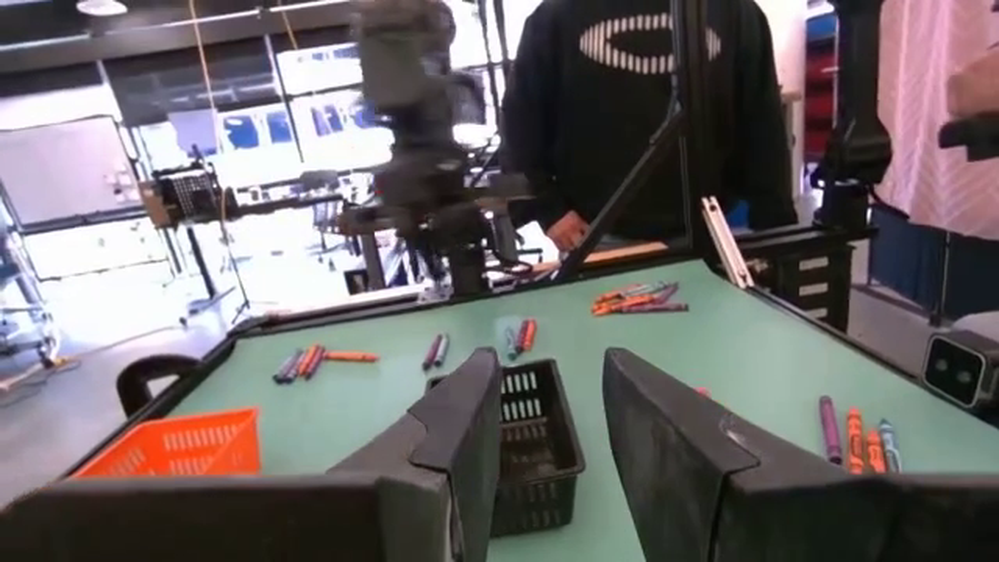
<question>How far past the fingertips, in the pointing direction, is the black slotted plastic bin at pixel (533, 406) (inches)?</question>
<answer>Along the tool axis, the black slotted plastic bin sits beyond the tool tip by 11.5 inches.</answer>
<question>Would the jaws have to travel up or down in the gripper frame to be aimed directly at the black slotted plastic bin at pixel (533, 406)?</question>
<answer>In the gripper's frame, pointing straight at the black slotted plastic bin at pixel (533, 406) requires the gripper to move down.</answer>
